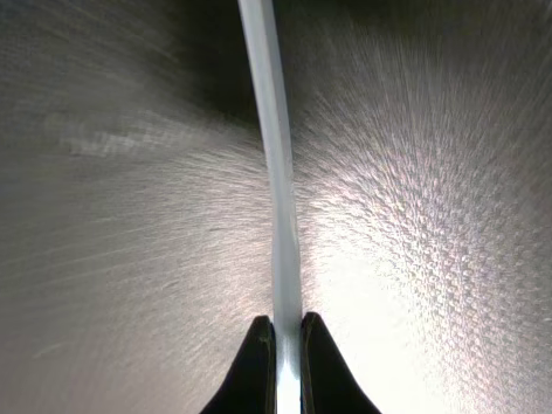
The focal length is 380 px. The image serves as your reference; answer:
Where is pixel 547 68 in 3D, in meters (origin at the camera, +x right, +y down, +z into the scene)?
(0.081, -0.041, 0.108)

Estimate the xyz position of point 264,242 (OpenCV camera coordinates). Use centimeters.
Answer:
(-0.4, 1.3, 14.0)

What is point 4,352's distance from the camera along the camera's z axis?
173mm

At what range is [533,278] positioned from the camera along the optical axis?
0.14m

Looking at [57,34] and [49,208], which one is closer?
[57,34]

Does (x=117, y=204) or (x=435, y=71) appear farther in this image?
(x=117, y=204)

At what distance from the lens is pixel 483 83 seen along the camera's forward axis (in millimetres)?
112

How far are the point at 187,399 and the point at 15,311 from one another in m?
0.08

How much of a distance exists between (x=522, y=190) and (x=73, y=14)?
15.2 centimetres

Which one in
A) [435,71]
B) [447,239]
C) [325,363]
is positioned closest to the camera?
[325,363]

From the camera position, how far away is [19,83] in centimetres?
12.1

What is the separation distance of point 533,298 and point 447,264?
0.04 meters

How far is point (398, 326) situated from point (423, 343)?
0.01m

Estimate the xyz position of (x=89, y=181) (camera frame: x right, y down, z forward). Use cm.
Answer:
(-6.5, -0.9, 13.4)

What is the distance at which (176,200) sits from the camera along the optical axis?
0.14 m

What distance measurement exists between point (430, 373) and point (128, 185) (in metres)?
0.15

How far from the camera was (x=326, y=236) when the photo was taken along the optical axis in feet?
0.45

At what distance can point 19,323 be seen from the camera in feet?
0.54

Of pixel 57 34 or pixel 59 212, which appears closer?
pixel 57 34

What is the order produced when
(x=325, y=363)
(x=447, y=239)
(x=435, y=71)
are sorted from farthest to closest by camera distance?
(x=447, y=239) > (x=435, y=71) > (x=325, y=363)

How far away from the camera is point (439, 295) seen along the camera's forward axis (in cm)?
14.6

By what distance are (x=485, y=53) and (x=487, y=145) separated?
0.03m

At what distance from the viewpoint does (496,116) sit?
11.6cm
